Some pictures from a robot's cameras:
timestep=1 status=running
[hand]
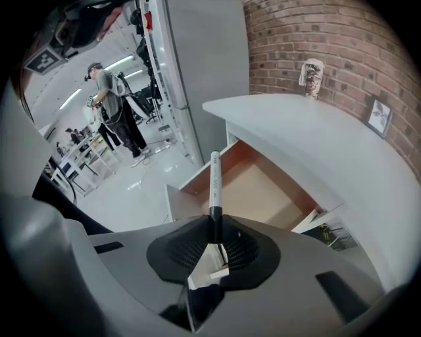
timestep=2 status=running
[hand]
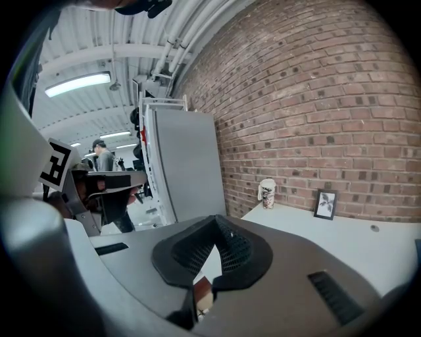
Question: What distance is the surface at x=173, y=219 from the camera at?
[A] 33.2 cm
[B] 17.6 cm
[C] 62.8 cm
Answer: C

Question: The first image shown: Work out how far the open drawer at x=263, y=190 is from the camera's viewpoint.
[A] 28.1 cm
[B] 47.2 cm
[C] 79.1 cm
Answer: A

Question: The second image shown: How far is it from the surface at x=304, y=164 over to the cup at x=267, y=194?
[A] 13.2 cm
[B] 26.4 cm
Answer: B

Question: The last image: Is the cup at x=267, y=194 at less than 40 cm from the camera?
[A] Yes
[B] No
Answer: B

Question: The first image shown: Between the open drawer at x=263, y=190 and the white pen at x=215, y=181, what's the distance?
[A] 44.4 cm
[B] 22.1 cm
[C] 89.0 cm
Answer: B

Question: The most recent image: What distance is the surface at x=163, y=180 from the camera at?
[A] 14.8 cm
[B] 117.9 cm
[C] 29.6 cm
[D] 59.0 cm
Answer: D

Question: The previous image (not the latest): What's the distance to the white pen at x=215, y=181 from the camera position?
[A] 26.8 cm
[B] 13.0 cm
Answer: B

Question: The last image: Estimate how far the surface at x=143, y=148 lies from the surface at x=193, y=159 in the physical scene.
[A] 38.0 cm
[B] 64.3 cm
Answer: B

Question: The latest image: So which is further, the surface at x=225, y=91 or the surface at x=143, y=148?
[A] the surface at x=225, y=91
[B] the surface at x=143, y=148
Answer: B

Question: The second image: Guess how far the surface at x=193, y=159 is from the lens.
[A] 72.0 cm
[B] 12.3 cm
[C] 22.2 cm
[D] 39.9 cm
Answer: A

